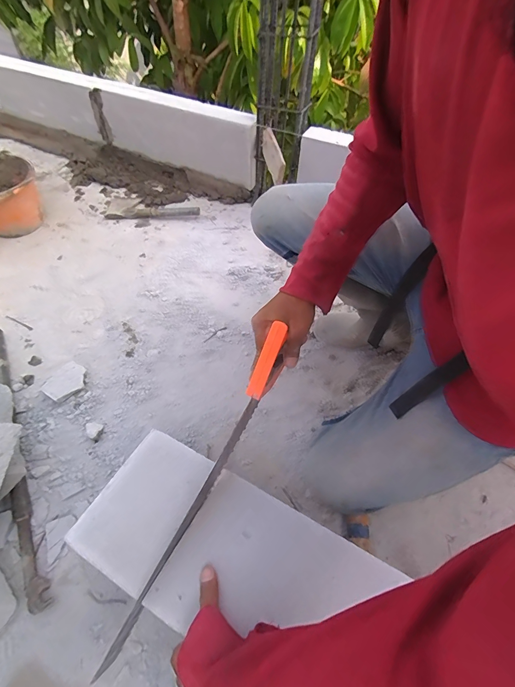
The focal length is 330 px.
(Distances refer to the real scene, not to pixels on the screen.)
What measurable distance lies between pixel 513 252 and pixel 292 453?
1.907 feet

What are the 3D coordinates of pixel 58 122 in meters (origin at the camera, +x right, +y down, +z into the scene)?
(-0.741, -0.822, 1.240)

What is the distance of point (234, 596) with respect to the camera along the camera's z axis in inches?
17.30

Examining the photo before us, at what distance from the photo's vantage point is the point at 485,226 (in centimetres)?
19.0

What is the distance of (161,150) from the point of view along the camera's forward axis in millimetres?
1150

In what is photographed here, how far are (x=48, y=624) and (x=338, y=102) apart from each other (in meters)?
2.39

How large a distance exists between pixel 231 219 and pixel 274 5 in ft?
1.68

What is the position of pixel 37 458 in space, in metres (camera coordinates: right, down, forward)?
(-0.445, 0.233, 0.676)

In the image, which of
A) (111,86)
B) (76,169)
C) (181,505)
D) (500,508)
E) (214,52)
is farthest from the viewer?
(214,52)

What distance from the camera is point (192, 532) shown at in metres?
0.48

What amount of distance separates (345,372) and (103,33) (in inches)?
96.88

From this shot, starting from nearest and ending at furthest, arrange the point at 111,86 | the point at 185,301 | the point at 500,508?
the point at 500,508, the point at 185,301, the point at 111,86

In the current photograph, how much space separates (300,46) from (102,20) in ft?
5.79

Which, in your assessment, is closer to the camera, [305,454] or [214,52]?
[305,454]

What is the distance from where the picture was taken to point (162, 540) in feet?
1.55

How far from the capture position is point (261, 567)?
0.46 meters

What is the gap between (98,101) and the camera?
1105mm

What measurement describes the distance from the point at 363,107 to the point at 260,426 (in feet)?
6.85

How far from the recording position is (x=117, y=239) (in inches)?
41.13

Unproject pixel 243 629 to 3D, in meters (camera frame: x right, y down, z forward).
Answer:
(-0.018, 0.358, 0.418)

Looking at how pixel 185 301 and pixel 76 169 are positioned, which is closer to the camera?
pixel 185 301

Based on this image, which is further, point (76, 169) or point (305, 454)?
point (76, 169)

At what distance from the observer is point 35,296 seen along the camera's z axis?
90.7cm
